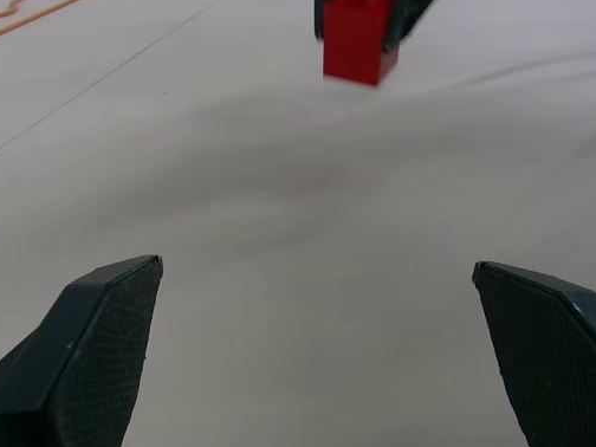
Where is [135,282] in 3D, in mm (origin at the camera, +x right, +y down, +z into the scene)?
(-30, 11, 85)

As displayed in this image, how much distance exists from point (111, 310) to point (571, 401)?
0.234 ft

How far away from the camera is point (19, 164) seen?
30.0 cm

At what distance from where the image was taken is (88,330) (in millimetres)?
64

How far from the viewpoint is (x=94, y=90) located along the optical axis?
0.368 metres

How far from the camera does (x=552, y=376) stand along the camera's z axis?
7.3cm

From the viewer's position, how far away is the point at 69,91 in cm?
36.9

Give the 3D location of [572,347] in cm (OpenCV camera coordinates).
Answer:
(4.1, 1.9, 6.9)

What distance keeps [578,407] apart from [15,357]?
0.080 metres

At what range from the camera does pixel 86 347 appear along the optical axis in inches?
2.48

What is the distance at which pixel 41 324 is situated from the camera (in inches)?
2.61

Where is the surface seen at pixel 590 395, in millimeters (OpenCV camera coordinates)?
(41, 24, 65)

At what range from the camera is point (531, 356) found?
0.079 m

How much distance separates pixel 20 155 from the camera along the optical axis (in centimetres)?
30.8

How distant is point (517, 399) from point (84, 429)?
7.3 centimetres
